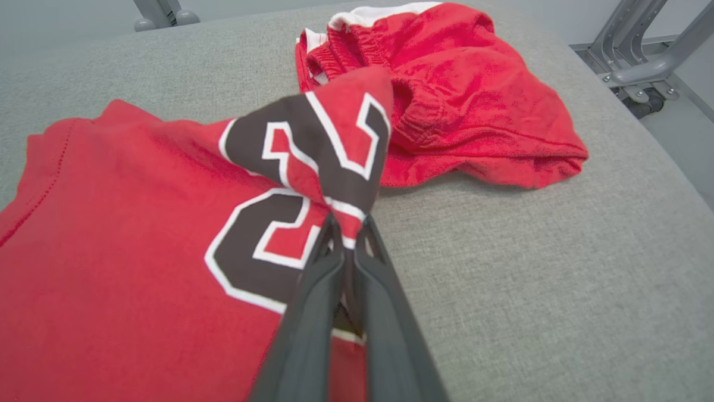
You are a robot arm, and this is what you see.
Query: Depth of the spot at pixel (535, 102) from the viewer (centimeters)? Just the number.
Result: 16
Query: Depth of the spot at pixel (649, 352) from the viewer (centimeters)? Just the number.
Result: 13
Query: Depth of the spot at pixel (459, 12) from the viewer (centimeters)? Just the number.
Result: 21
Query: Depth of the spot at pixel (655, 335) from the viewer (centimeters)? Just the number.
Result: 14
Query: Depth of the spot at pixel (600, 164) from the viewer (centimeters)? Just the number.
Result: 19
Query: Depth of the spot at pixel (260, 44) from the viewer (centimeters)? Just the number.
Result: 25
